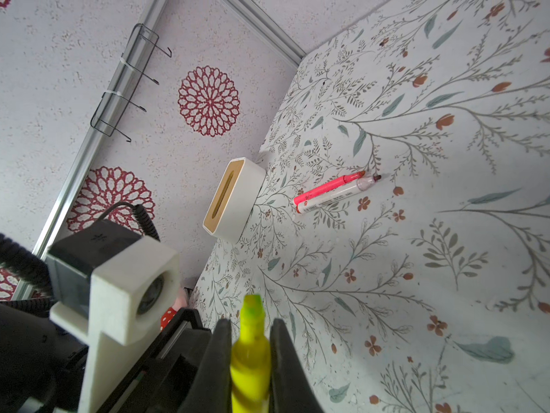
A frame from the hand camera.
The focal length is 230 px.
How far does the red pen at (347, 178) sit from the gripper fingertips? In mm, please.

245 mm

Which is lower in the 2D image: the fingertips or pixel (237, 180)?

the fingertips

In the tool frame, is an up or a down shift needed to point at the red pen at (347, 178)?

down

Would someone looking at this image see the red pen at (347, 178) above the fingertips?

yes

